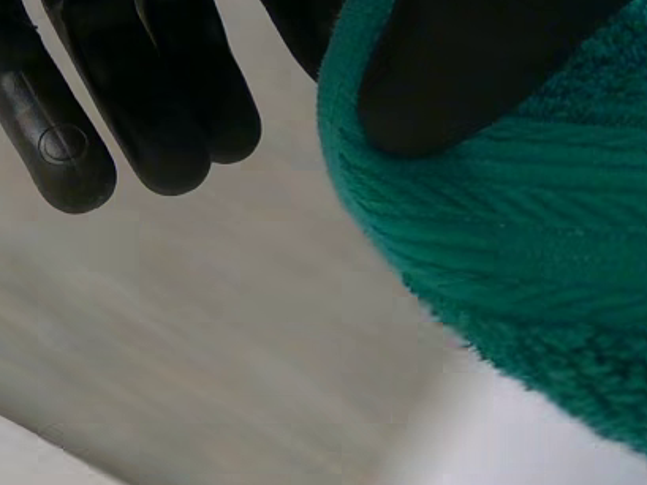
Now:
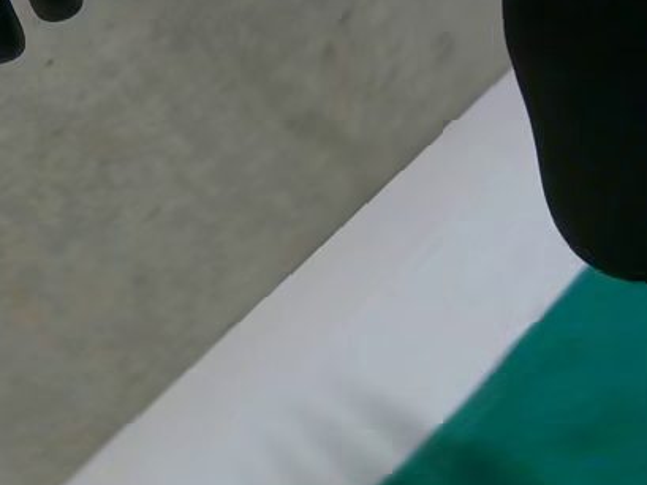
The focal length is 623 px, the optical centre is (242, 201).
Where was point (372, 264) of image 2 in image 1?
out of view
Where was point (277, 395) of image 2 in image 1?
out of view
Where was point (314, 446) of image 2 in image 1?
out of view
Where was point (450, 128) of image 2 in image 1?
out of view
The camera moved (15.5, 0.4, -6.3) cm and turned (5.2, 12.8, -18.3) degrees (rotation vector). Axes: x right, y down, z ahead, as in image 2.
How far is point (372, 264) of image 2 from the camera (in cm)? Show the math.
In image 1: out of view, so can't triangulate
Depth by eye ≈ 51.1 cm
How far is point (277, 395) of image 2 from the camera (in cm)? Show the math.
In image 1: out of view, so can't triangulate
Depth by eye ≈ 43.2 cm
